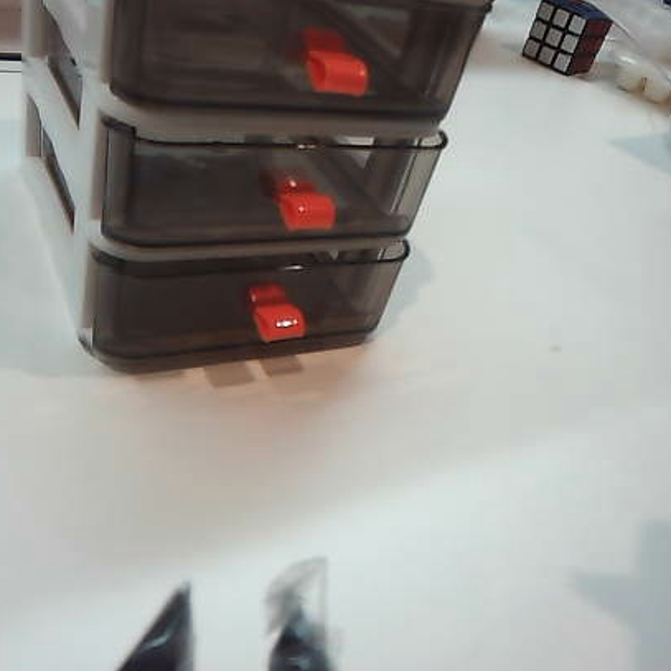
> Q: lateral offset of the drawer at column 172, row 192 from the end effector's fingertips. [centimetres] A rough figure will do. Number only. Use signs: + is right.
-4
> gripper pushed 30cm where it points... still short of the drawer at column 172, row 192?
no
